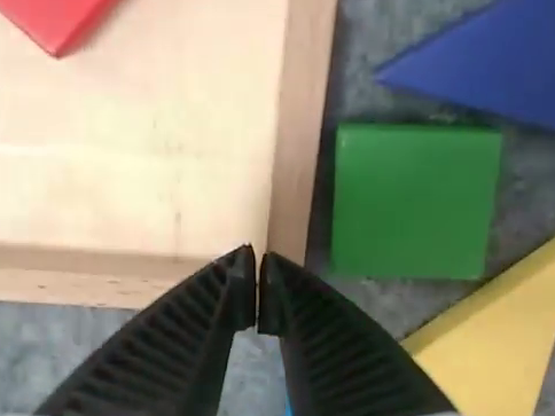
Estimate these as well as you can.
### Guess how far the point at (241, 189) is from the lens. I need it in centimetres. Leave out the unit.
11.9

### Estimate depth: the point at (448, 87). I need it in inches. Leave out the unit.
4.1

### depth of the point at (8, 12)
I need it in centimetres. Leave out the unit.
10.1

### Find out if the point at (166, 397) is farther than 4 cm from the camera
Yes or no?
Yes.

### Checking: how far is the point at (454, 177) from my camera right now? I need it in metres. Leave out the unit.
0.111

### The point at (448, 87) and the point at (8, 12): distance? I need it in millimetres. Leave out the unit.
88

